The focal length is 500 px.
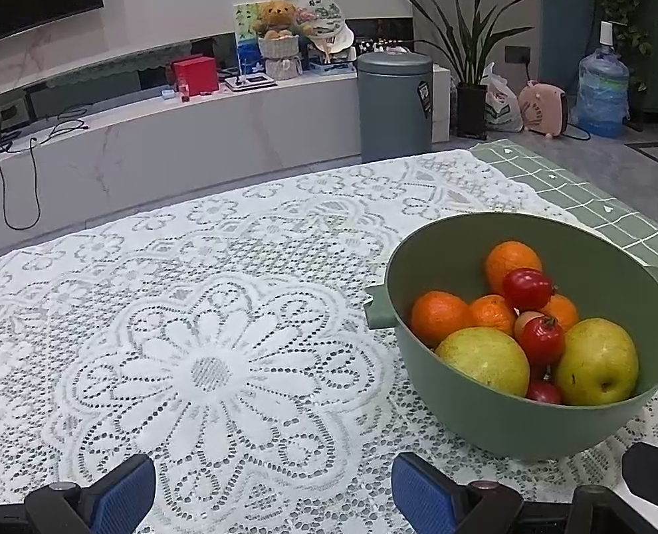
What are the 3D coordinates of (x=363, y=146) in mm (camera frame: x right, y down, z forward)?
(127, -425, 1712)

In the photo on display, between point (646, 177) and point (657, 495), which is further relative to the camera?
point (646, 177)

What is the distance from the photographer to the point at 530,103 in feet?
6.735

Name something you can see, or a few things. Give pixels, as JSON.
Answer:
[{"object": "white lace cloth", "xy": [204, 366]}]

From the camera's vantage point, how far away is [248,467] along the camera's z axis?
0.918ft

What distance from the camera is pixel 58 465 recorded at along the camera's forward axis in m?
0.278

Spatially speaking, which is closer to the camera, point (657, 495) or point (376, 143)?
point (657, 495)

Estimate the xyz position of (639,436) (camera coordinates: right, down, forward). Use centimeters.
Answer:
(22.1, 10.6, 28.3)

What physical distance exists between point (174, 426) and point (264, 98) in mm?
1453

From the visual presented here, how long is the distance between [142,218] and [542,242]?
17.69 inches

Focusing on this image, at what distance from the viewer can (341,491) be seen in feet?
0.868

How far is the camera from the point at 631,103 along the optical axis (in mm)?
2185

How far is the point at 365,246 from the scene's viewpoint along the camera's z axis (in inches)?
19.30

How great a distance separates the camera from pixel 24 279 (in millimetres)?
481

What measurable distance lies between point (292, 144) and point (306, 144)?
0.054 metres

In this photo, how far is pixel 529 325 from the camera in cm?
29.6

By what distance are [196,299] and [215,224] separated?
0.143 metres

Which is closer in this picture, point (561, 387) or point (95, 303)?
point (561, 387)
